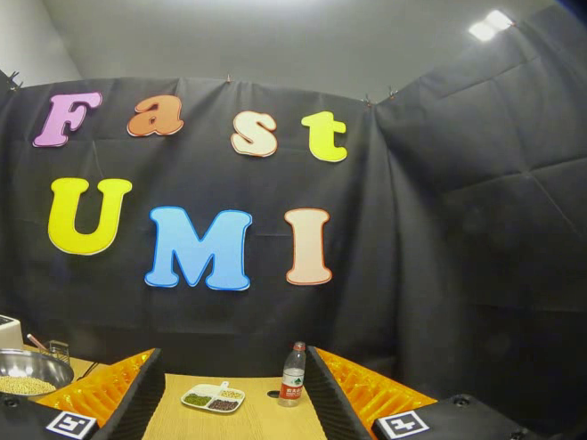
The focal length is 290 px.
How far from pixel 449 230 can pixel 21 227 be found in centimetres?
150.6

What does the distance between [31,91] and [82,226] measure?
3.116ft

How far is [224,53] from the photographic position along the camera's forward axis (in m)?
1.89

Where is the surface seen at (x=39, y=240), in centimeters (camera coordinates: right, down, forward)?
(-90.8, 7.3, 73.7)

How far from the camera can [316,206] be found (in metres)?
1.07

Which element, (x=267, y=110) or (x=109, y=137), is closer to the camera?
(x=109, y=137)

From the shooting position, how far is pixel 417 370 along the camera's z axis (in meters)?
0.72

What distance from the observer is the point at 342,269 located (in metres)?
1.03

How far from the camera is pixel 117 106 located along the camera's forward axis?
0.98 metres

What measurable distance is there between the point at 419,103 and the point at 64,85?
1.61m

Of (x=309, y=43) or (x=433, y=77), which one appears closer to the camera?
(x=433, y=77)

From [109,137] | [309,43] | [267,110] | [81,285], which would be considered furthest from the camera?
[309,43]

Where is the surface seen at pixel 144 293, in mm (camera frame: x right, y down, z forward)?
(-481, 276, 821)

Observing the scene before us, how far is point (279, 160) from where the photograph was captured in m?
1.09

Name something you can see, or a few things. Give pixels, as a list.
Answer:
- water bottle (293, 373)

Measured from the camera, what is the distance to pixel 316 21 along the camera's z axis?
158.6 centimetres

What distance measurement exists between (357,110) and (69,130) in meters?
1.32

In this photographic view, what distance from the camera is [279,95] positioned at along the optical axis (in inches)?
47.85
